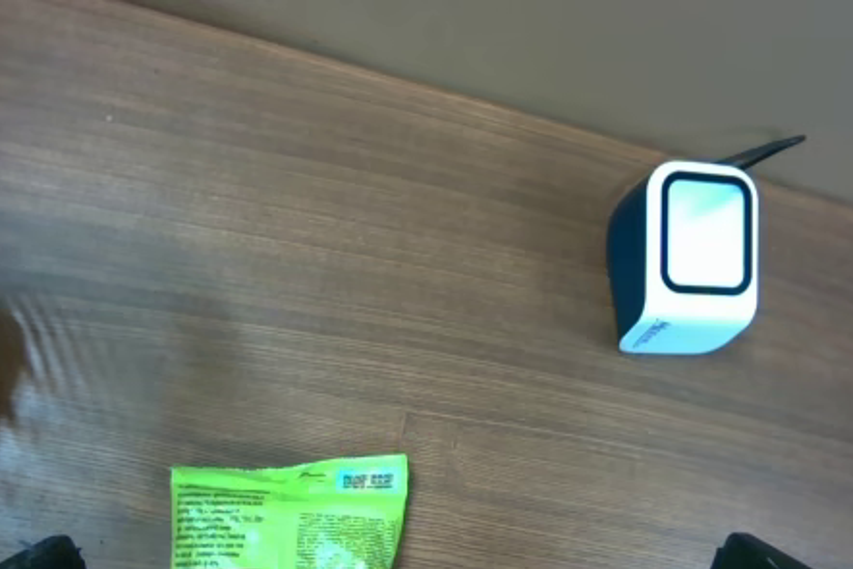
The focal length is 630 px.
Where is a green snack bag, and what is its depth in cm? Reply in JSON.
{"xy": [288, 531], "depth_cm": 36.3}
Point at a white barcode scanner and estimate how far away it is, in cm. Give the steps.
Pixel: (682, 228)
Edges: (612, 215), (757, 256)
Apparent span = √((757 - 612)² + (256 - 215)²) = 151 px
True span ≈ 10.5 cm
Depth = focal length · true span / apparent span = 630 · 10.5 / 151 = 43.8 cm
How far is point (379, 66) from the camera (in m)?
0.523
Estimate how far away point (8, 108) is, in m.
0.450
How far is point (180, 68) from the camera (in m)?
0.489
